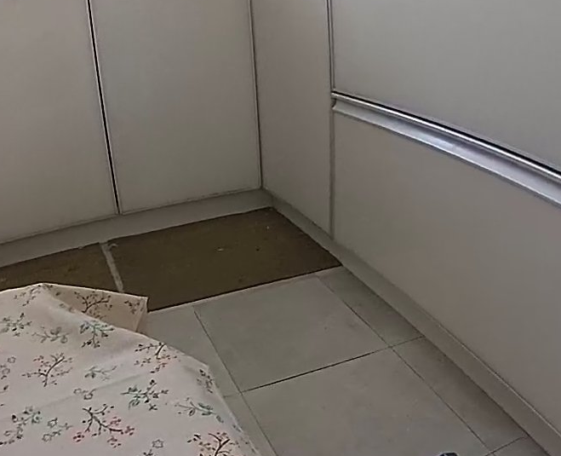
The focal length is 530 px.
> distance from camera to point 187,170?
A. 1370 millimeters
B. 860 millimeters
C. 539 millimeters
A
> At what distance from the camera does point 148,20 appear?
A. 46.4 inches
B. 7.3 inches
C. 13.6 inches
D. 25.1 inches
A
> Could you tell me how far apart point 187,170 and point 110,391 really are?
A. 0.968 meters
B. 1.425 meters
A
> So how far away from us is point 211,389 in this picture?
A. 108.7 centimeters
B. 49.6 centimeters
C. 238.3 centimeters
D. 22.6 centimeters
B
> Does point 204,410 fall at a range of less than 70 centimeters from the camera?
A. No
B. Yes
B
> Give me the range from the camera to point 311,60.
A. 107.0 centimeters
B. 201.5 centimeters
A
